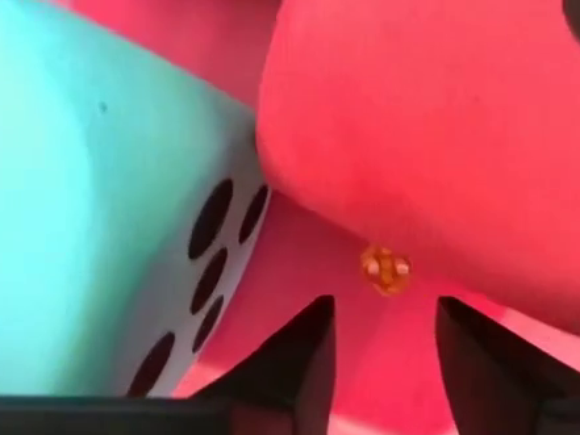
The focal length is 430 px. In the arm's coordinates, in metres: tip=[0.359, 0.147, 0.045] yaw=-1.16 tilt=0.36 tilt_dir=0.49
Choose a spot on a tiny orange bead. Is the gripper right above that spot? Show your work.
Tiny orange bead: pixel (384, 268)
Where the gripper would land: (378, 303)
Gap right in the image ≈ 0.002 m
Gap up in the image ≈ 0.011 m
Image right, in the arm's axes = (cos(yaw), sin(yaw)) = (cos(-1.16), sin(-1.16)) = (0.399, -0.917)
Image up, in the arm's axes = (-sin(yaw), cos(yaw)) = (0.917, 0.399)
Move = gap right × image right + gap up × image up = 0.002 × (0.399, -0.917) + 0.011 × (0.917, 0.399) = (0.011, 0.003) m
Goal = tip + move = (0.359, 0.147) + (0.011, 0.003) = (0.370, 0.150) m
Distance to move = √(0.011² + 0.003²) = 0.011 m
Lined up (within 0.02 m)? 0.011 < 0.02, so yes
